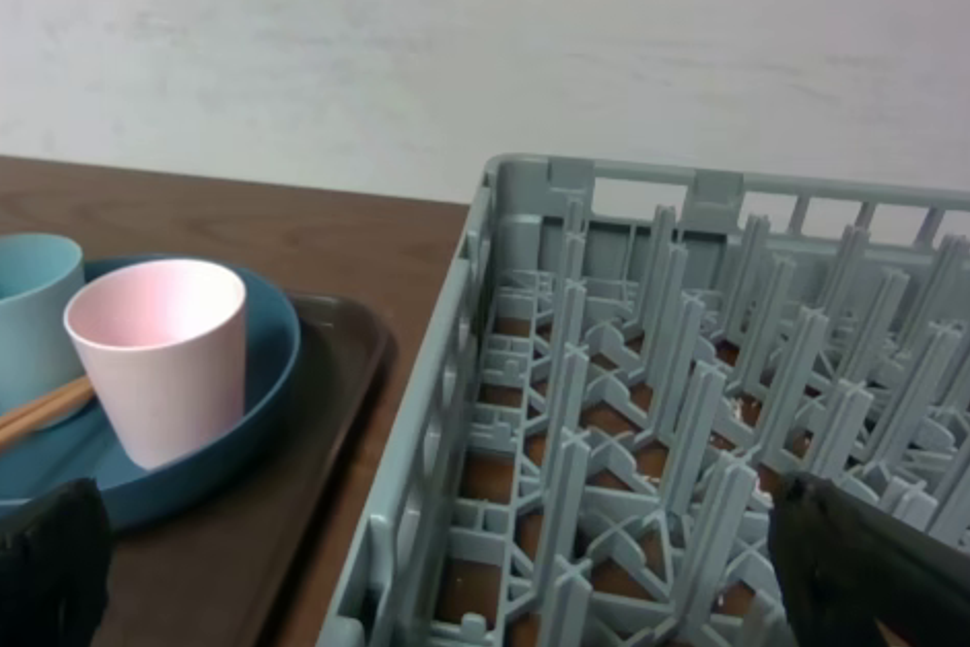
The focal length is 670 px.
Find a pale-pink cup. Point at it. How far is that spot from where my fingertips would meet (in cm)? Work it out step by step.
Where the fingertips would meet: pixel (422, 535), depth ~ 9.5 cm
Pale-pink cup: pixel (157, 316), depth ~ 32.4 cm
Ahead = object depth - fingertip depth = 32.4 - 9.5 = 22.9 cm
Right of the fingertips ~ -13.0 cm
Down from the fingertips ~ -2.2 cm
Distance = sqrt(ahead**2 + right**2 + down**2) = sqrt(22.9**2 + (-13.0)**2 + (-2.2)**2) = 26.4 cm
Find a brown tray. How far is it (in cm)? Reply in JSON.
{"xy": [198, 569], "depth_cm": 28.2}
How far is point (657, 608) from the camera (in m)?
0.25
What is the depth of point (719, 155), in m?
0.56
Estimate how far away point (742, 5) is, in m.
0.50
